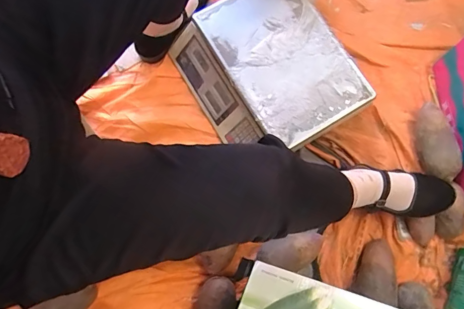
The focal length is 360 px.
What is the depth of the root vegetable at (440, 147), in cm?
76.3
